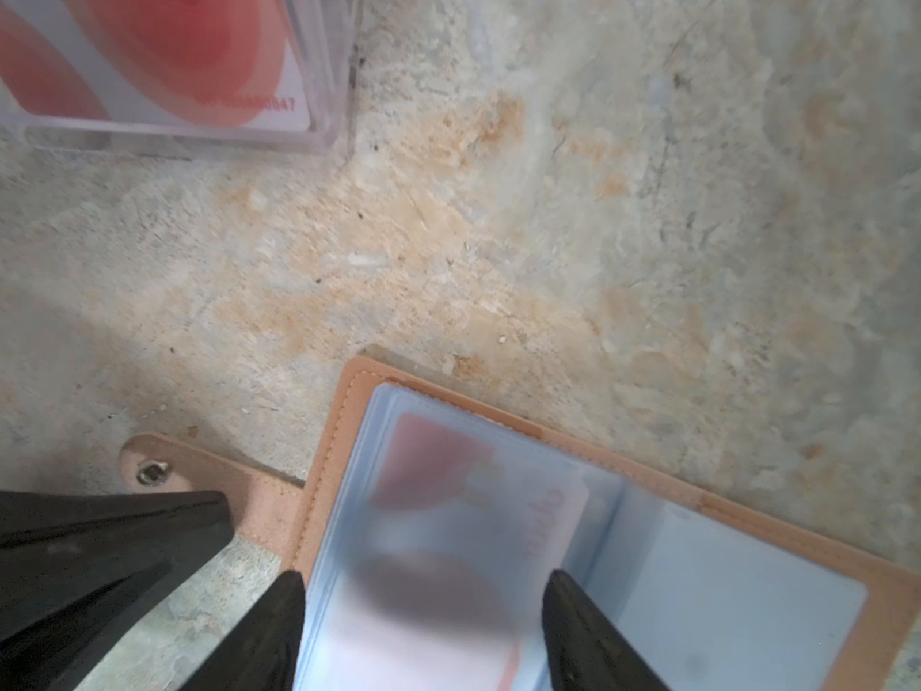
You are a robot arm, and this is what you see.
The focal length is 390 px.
Distance between end-effector fingertips and the tan card holder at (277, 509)?
53 mm
